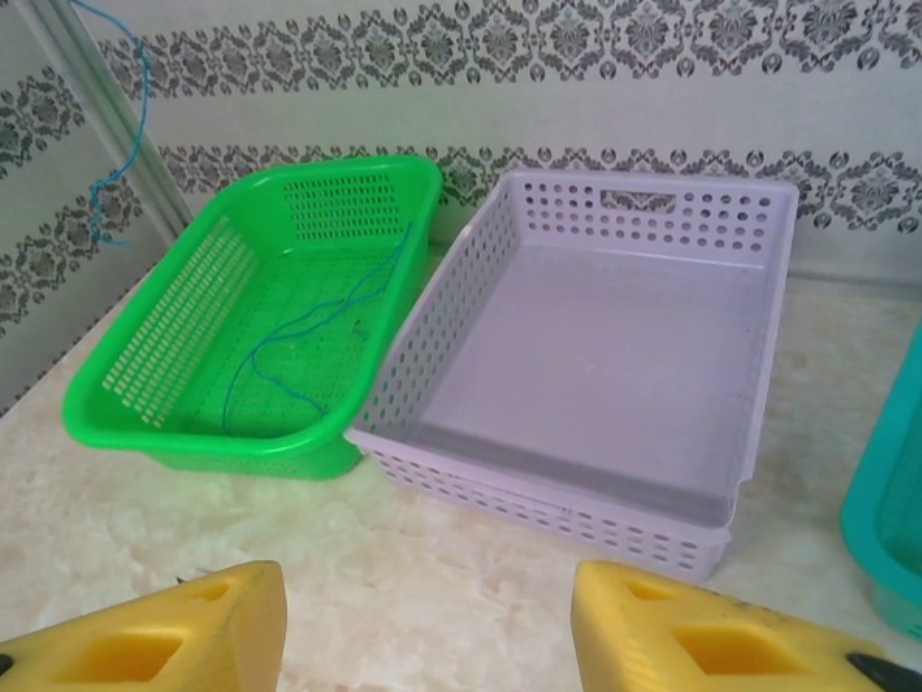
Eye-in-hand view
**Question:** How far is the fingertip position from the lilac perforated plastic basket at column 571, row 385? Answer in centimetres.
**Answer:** Approximately 42.5 cm

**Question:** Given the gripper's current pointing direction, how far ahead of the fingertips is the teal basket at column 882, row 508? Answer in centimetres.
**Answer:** Approximately 16.3 cm

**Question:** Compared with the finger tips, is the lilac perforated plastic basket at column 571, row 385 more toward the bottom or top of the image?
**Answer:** Top

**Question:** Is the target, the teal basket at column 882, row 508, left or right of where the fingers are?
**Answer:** Right

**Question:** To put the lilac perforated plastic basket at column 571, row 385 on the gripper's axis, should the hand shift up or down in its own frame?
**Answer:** Down

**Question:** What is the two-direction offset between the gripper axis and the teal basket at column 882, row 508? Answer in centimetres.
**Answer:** 22.2 cm to the right / 12.0 cm down

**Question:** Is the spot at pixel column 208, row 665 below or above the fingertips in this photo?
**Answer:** Below

